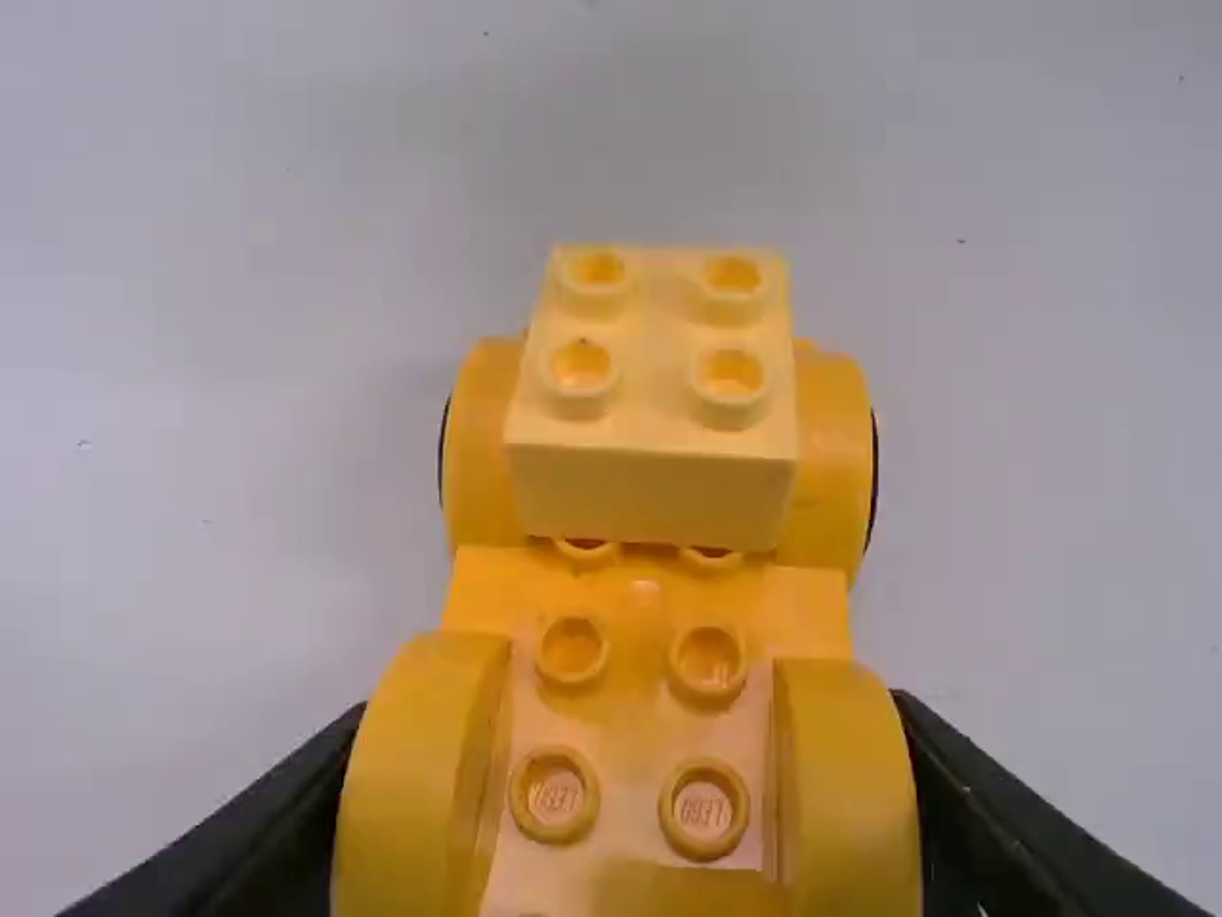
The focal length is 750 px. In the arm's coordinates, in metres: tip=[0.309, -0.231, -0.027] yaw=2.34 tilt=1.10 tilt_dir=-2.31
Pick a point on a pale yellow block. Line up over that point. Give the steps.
Pale yellow block: at (655, 491)
Going straight down, the gripper lands at: (631, 736)
Gap right in the image ≈ 0.006 m
Gap up in the image ≈ 0.019 m
Image right, in the arm's axes = (cos(yaw), sin(yaw)) = (cos(2.34), sin(2.34)) = (-0.696, 0.718)
Image up, in the arm's axes = (-sin(yaw), cos(yaw)) = (-0.718, -0.696)
Move = gap right × image right + gap up × image up = 0.006 × (-0.696, 0.718) + 0.019 × (-0.718, -0.696) = (-0.018, -0.009) m
New position = tip + move = (0.309, -0.231) + (-0.018, -0.009) = (0.291, -0.240) m
Distance to move = √((-0.018)² + (-0.009)²) = 0.02012 m
Lined up before the move (within 0.02 m)? 0.02012 ≥ 0.02, so no
